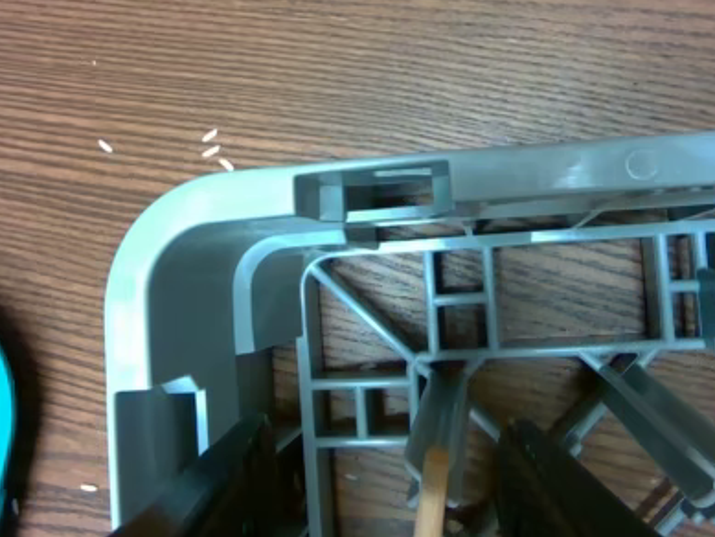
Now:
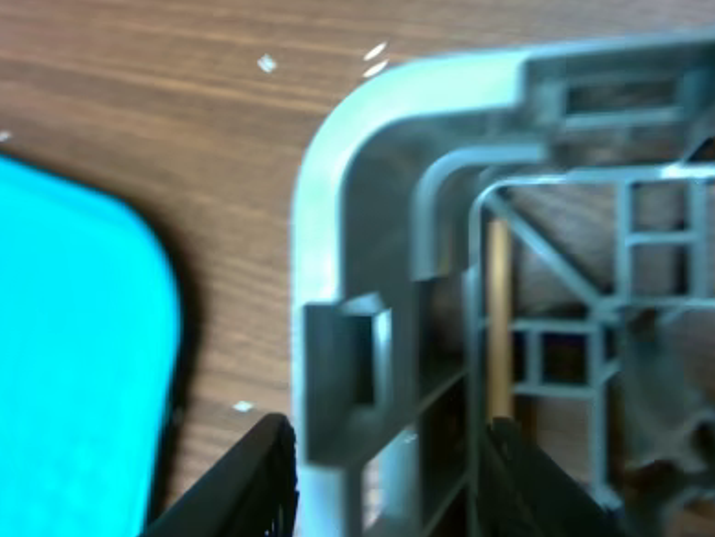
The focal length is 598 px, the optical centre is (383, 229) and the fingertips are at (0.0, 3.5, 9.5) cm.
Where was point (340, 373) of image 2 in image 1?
[162, 447]
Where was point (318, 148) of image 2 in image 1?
[124, 252]
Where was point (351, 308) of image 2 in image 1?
[172, 387]
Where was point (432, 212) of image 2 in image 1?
[250, 293]
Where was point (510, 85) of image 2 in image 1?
[288, 194]
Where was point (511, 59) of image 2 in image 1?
[287, 174]
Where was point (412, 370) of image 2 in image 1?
[237, 439]
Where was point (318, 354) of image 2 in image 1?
[137, 434]
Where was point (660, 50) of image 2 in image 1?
[408, 164]
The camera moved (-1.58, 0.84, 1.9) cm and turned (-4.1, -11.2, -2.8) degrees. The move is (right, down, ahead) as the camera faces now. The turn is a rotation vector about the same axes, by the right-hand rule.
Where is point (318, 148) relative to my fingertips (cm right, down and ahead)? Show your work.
Same point in image 1: (124, 252)
Lens distortion: small
Corrected for the turn = (124, 252) rotated by (4.1, 11.2, 2.8) degrees = (254, 200)
Parallax in x = 254 - 318 = -64 px
Pixels from centre = 254 - 383 = -129 px
Depth = (focal length × move right - pixels from centre × move ahead) / parallax = (598 × (-1.58) - (-129) × 1.9) / (-64) = (-944.84 - (-245.1)) / (-64) = -699.74 / (-64) = 10.9 cm
Right of the camera = (x - centre x) × depth / focal length = (318 - 383) × 10.9 / 598 = -1.2 cm
Down from the camera = (y - centre y) × depth / focal length = (148 - 229) × 10.9 / 598 = -1.5 cm
Offset = (right, down, depth) - fingertips = (-1.2, -1.5, 10.9) - (0.0, 3.5, 9.5) = (-1.2, -5.0, 1.4) cm
Is that point where the fingertips would close? no
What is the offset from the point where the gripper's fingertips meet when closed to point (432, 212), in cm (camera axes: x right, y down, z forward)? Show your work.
Same point in image 1: (250, 293)
Lens distortion: small
Corrected for the turn = (250, 293) rotated by (4.1, 11.2, 2.8) degrees = (368, 245)
Parallax in x = 368 - 432 = -64 px
Pixels from centre = 368 - 383 = -15 px
Depth = (focal length × move right - pixels from centre × move ahead) / parallax = (598 × (-1.58) - (-15) × 1.9) / (-64) = (-944.84 - (-28.5)) / (-64) = -916.34 / (-64) = 14.3 cm
Right of the camera = (x - centre x) × depth / focal length = (432 - 383) × 14.3 / 598 = 1.2 cm
Down from the camera = (y - centre y) × depth / focal length = (212 - 229) × 14.3 / 598 = -0.4 cm
Offset = (right, down, depth) - fingertips = (1.2, -0.4, 14.3) - (0.0, 3.5, 9.5) = (1.2, -3.9, 4.8) cm
Is that point where the fingertips would close? no
